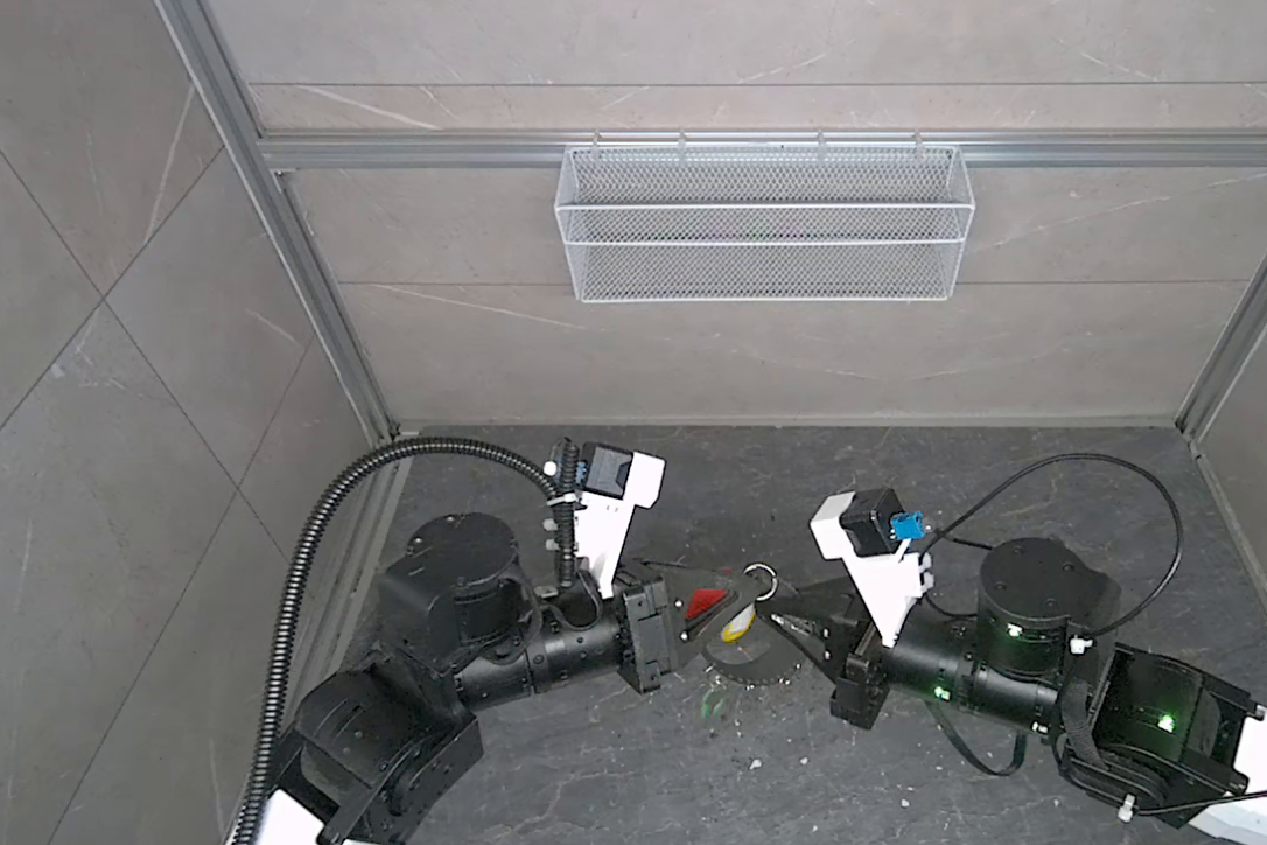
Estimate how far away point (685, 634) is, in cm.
53.2
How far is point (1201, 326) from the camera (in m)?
1.137
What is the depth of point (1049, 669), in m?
0.461
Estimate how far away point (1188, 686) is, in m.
0.471
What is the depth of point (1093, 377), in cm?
120.1
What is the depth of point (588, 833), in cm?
86.7
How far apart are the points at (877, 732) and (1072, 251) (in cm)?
62.9
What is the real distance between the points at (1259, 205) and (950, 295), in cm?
39.4
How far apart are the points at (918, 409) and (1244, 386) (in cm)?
44.1
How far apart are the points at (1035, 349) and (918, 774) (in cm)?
60.2
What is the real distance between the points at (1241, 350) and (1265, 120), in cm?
31.3
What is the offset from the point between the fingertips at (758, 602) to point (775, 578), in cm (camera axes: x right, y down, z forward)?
1.1, -1.9, -2.2
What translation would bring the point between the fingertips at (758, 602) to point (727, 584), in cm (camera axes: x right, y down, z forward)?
-2.1, -1.7, -3.7
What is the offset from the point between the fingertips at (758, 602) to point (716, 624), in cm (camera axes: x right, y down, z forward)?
-2.8, 1.0, -3.9
